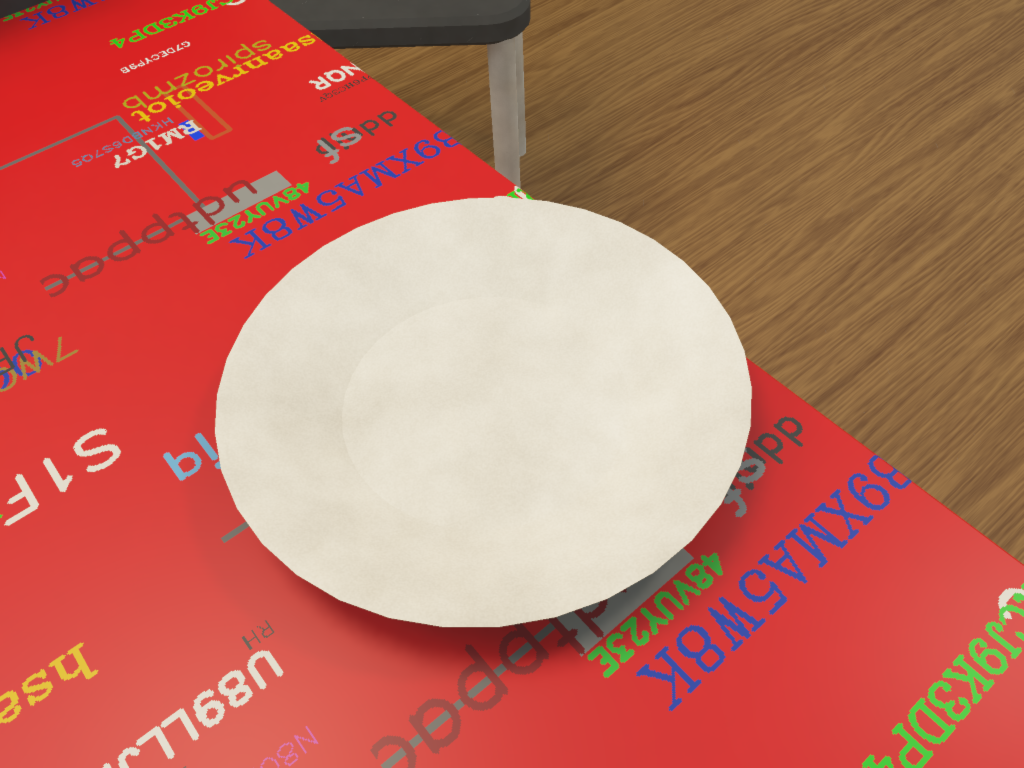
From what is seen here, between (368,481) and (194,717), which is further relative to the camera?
(368,481)

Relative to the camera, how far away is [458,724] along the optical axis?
243 millimetres

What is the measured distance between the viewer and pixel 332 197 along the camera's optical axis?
0.383 m

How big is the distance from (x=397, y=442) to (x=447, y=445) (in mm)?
17

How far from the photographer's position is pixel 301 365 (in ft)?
1.018

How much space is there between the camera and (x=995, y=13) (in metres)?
1.622

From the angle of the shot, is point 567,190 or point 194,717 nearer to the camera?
point 194,717

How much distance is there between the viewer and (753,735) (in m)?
0.239

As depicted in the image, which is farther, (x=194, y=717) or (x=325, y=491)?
(x=325, y=491)

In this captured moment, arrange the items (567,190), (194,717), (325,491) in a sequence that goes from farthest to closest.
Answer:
(567,190)
(325,491)
(194,717)

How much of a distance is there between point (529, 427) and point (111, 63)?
0.325m

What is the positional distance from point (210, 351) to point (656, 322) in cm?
16.9

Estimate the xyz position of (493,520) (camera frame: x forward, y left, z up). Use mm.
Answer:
(278, 6, -44)

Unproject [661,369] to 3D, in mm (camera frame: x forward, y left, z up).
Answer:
(305, -53, 5)

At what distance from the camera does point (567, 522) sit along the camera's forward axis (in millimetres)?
273

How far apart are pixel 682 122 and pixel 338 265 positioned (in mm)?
1243

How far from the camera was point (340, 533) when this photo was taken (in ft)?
0.875

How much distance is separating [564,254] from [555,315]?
26mm

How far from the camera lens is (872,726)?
0.784ft

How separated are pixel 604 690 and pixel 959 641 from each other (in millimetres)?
105

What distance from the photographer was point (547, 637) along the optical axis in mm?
258

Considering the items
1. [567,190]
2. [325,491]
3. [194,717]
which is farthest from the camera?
[567,190]

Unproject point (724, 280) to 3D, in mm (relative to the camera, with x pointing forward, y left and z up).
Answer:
(1231, -303, 147)
